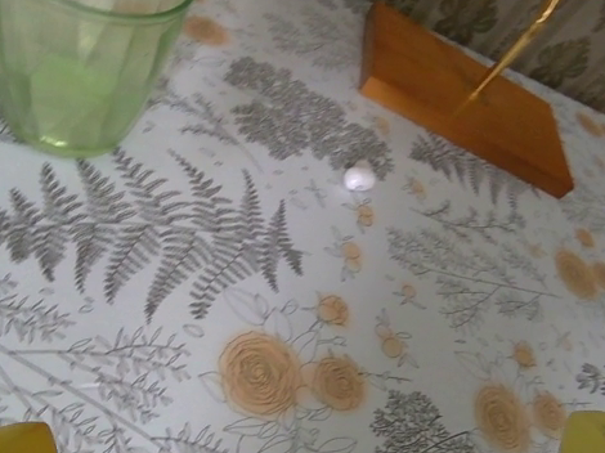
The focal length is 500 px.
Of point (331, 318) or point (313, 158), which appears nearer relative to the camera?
point (331, 318)

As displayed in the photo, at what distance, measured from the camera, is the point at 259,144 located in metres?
0.312

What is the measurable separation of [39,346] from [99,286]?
1.40 inches

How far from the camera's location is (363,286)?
11.25 inches

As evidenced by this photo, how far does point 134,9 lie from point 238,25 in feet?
0.522

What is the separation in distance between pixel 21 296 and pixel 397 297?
0.635ft

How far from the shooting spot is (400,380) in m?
0.261

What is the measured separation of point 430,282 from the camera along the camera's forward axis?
1.028 feet

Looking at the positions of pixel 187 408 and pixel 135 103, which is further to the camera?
pixel 135 103

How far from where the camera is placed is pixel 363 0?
49.1 centimetres

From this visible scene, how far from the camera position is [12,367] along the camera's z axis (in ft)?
0.598

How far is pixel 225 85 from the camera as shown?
32.8 centimetres

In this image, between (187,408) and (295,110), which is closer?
(187,408)

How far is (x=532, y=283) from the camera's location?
36.2cm

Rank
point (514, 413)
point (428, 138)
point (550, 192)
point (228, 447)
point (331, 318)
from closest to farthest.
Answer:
point (228, 447)
point (331, 318)
point (514, 413)
point (428, 138)
point (550, 192)

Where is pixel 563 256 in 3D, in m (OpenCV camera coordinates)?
(0.209, 0.024, 0.402)

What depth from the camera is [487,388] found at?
0.286 metres

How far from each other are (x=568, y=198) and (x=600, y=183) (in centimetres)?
8.2

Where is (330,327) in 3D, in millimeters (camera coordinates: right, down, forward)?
(14, 53, 259)

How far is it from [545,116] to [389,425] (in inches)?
14.75

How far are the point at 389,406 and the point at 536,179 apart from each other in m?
0.279

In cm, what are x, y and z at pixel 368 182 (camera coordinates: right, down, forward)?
(4.2, -2.8, 32.1)

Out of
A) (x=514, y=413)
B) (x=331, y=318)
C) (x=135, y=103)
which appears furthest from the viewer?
(x=514, y=413)
